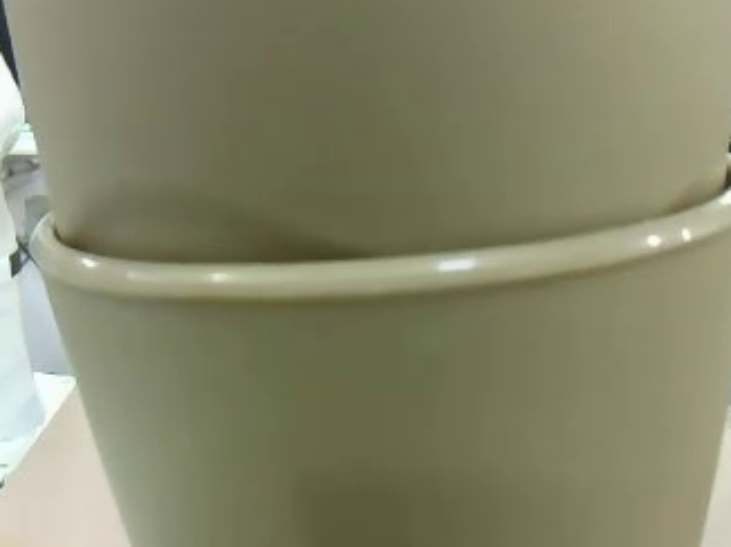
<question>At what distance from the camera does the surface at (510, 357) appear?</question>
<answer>The depth is 5.6 centimeters.</answer>
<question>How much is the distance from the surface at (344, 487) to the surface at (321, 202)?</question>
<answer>About 2.2 centimeters.</answer>
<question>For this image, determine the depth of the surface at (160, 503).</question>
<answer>I'd say 6.8 centimeters.</answer>
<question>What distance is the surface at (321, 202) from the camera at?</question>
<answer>5.4 centimeters or so.</answer>
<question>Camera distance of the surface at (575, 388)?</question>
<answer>Looks like 5.8 centimeters.</answer>
